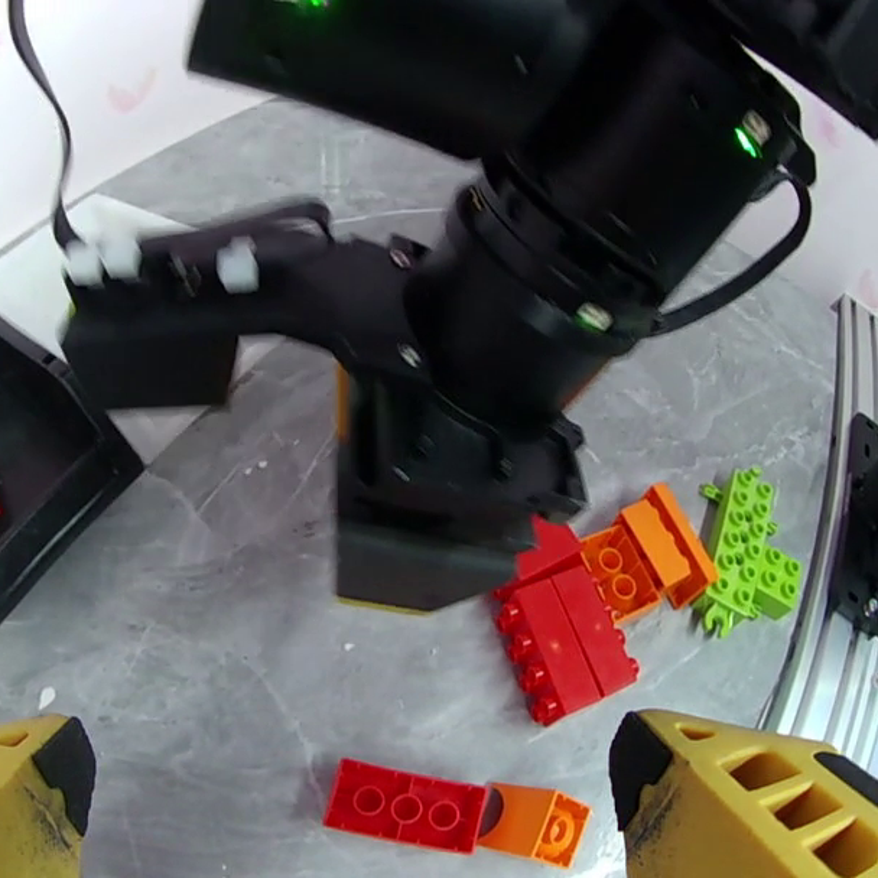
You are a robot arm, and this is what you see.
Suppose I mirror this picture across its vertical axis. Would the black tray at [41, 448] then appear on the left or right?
right
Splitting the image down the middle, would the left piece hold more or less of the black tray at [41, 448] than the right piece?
more
